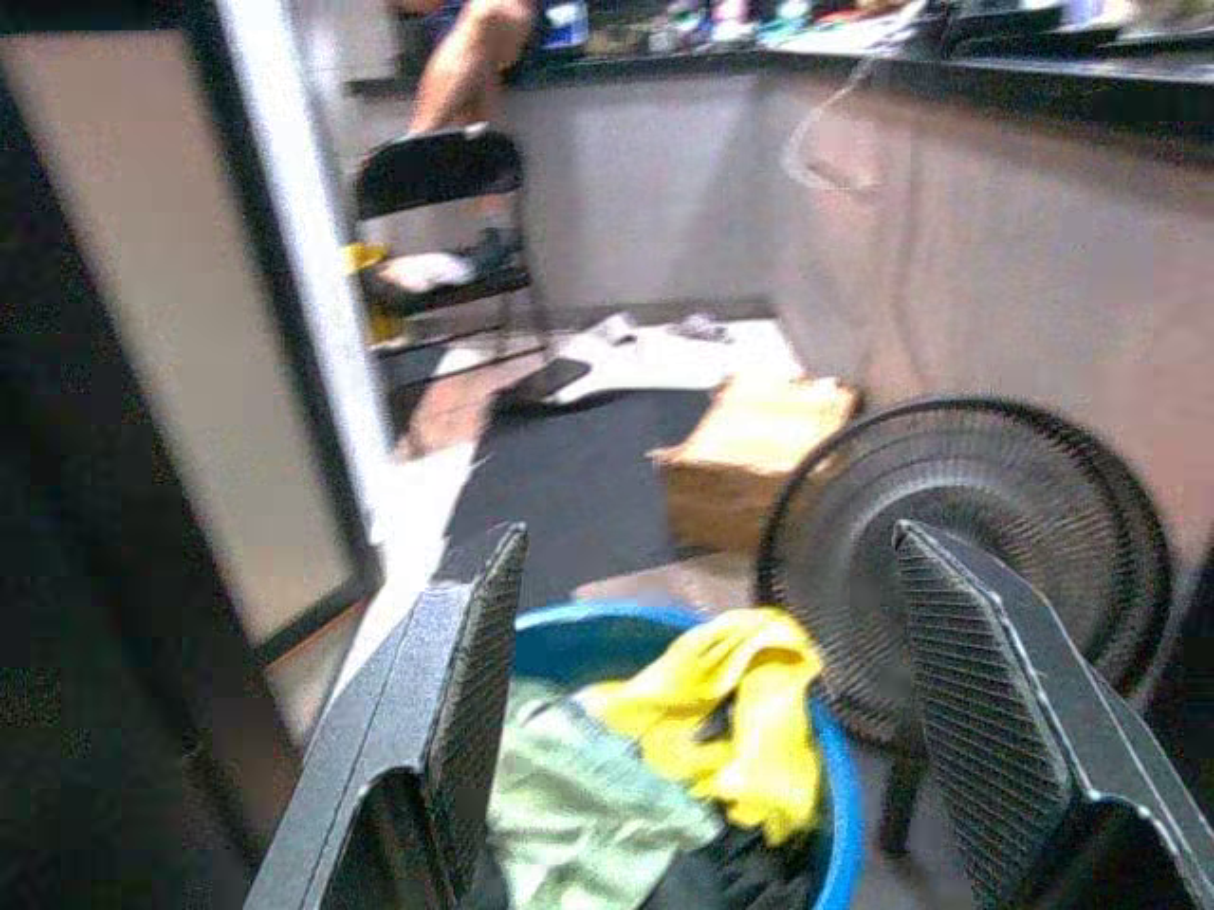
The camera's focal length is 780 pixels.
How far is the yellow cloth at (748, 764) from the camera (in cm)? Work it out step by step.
Physical size: about 14.8 cm
Edges: (677, 639), (789, 837)
Apparent size = sqrt((789 - 677)^2 + (837 - 639)^2) = 227 px
Depth = focal length * physical size / apparent size = 780 * 14.8 / 227 = 50.9 cm
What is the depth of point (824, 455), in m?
0.672
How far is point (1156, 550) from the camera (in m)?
0.628
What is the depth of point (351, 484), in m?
1.363
